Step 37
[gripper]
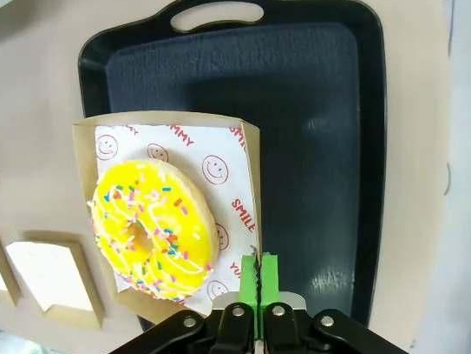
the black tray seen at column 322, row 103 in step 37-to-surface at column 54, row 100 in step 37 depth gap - 45 millimetres
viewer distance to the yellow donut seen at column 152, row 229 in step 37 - 156 millimetres
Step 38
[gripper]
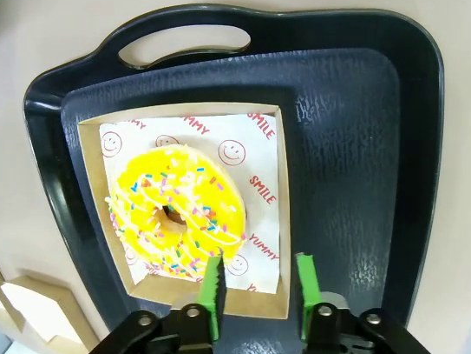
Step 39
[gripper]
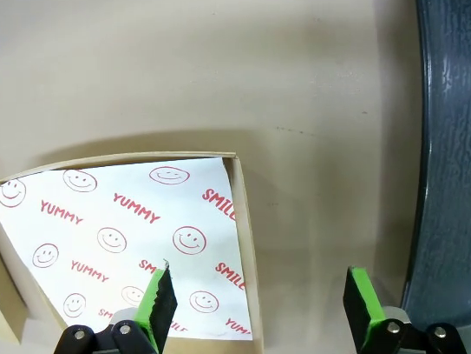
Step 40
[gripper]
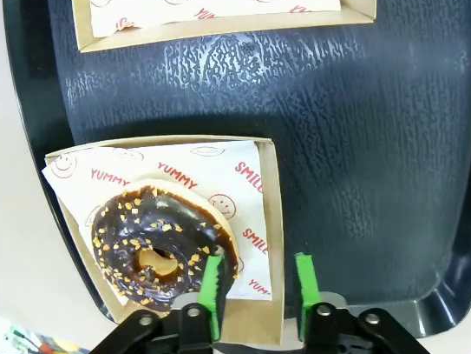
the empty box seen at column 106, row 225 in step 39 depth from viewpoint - 161 millimetres
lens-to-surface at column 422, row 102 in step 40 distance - 141 millimetres
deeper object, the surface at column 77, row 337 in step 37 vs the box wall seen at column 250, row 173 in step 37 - The surface at column 77, row 337 in step 37
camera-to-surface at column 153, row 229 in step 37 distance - 155 millimetres
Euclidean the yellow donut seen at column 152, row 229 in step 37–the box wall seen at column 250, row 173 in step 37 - 58 millimetres
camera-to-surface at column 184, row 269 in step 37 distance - 157 millimetres
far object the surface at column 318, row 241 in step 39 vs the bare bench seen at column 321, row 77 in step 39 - The surface at column 318, row 241 in step 39
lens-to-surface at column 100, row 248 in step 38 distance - 274 millimetres
